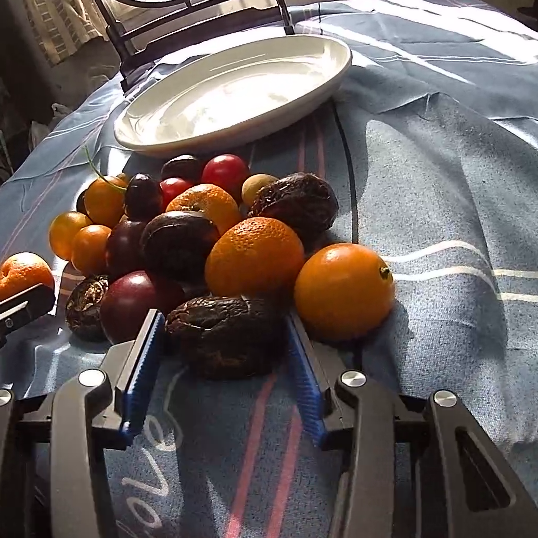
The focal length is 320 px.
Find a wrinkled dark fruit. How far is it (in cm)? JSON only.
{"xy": [301, 200], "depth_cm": 14.1}
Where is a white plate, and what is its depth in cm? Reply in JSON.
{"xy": [232, 97], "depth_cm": 32.7}
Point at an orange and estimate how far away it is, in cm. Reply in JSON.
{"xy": [345, 290], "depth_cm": 10.5}
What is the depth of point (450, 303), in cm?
9.4
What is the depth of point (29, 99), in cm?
140.8
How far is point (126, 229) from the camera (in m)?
0.174
